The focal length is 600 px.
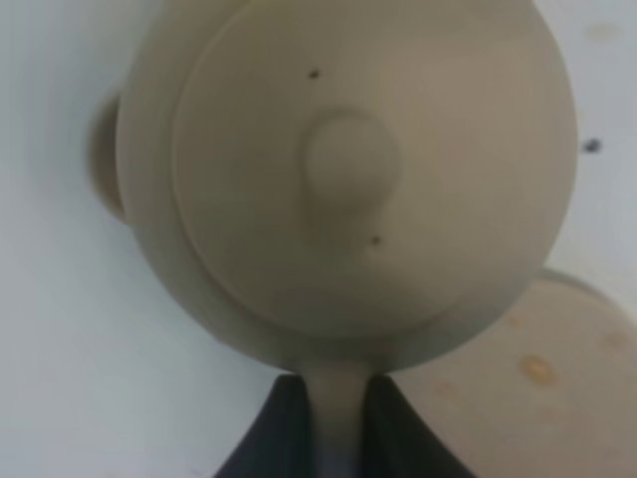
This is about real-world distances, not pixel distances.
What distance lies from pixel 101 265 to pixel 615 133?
0.223 meters

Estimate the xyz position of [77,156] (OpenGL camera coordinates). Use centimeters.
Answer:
(-10.8, 3.6, -27.6)

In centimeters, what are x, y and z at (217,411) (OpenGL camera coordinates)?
(-4.8, -8.3, -29.0)

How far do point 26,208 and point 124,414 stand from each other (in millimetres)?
113

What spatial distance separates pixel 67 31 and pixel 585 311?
236 millimetres

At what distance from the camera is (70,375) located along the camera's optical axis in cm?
31.0

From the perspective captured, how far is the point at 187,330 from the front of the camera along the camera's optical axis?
11.10 inches

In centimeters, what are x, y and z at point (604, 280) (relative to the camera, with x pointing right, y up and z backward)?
(10.2, -1.5, -21.8)

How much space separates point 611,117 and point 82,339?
25.3 cm

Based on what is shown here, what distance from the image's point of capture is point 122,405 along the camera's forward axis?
306 mm

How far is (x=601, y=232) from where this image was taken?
215 mm

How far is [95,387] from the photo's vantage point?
0.308 m

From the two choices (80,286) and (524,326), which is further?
(80,286)

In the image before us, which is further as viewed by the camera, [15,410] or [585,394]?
[15,410]

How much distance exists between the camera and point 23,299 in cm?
30.6

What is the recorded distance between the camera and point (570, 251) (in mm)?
220

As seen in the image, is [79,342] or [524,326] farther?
[79,342]

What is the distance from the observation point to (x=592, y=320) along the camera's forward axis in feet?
0.719

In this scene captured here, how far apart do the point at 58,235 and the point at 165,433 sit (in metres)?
0.110

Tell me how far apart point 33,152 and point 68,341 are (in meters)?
0.094

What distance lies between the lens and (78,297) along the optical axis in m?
0.296
